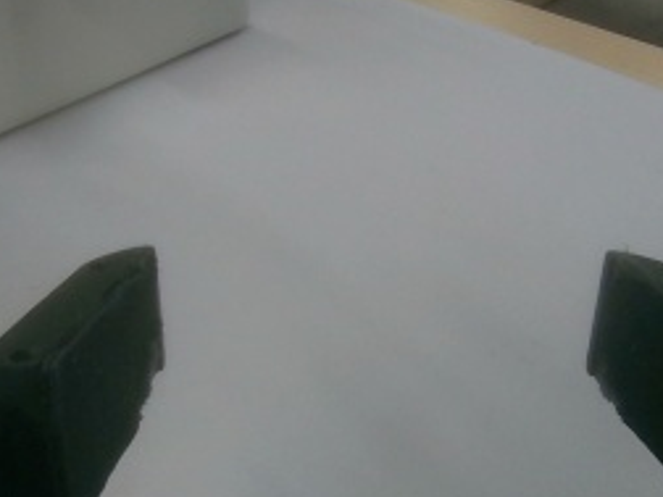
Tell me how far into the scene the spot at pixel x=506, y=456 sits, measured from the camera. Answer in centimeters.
Somewhere near 20.2 centimeters.

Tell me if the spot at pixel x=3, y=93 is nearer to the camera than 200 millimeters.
No.

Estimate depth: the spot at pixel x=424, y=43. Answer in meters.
Close to 0.409 meters.

